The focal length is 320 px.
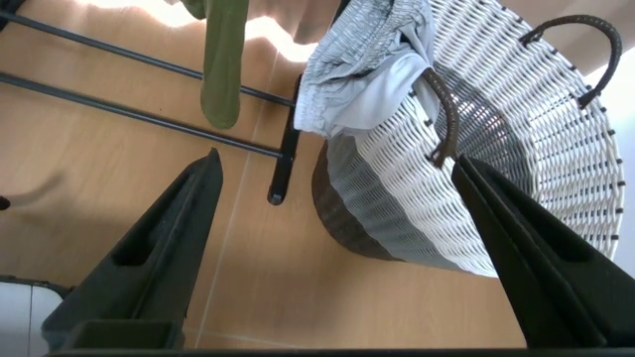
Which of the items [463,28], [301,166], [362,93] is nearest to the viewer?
[362,93]

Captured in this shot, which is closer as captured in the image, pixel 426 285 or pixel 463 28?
pixel 463 28

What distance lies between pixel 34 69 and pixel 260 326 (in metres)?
0.729

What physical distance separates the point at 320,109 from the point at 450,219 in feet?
0.750

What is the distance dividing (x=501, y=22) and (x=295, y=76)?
1.658 ft

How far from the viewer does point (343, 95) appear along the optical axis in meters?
0.407

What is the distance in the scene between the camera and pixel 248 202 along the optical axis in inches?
28.95

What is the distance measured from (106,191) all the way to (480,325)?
92.6 centimetres

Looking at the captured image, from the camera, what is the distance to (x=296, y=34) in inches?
35.05

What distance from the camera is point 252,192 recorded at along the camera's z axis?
0.744 meters

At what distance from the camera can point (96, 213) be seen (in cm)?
64.4

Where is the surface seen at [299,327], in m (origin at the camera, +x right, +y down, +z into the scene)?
(-0.038, 0.321, 0.691)

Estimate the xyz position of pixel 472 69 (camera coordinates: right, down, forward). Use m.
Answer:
(0.292, -0.204, 0.599)

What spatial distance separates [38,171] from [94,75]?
0.774 feet

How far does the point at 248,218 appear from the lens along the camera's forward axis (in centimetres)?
72.5

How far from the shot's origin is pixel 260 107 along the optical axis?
0.811 m

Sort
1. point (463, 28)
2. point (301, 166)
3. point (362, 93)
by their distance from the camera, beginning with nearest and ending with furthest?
point (362, 93)
point (463, 28)
point (301, 166)

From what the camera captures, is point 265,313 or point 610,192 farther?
point 265,313

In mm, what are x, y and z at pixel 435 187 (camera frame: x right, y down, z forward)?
(151, 11, 411)

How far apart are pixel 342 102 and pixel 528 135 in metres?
0.389

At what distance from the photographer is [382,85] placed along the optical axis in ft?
1.184

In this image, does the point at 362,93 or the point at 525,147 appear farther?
the point at 525,147

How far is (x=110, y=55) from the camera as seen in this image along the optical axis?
73.2cm
